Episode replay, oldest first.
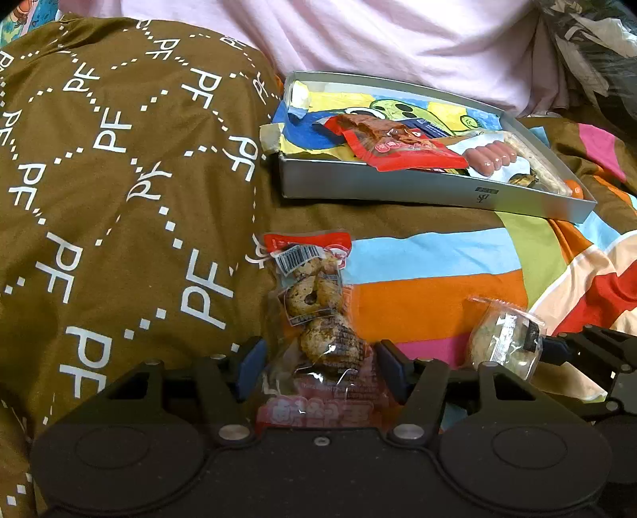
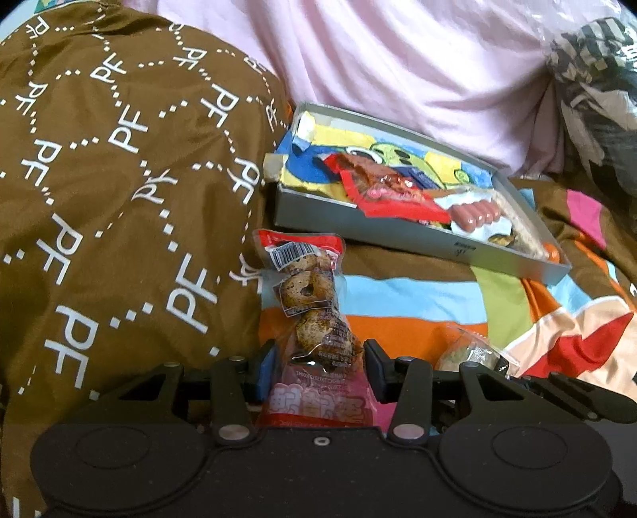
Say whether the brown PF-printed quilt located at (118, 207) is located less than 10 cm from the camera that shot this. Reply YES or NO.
NO
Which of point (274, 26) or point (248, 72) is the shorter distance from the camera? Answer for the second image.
point (248, 72)
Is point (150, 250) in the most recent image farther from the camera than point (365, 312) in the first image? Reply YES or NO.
NO
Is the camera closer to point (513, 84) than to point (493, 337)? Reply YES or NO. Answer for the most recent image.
NO
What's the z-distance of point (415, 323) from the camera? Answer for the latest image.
20.6 cm
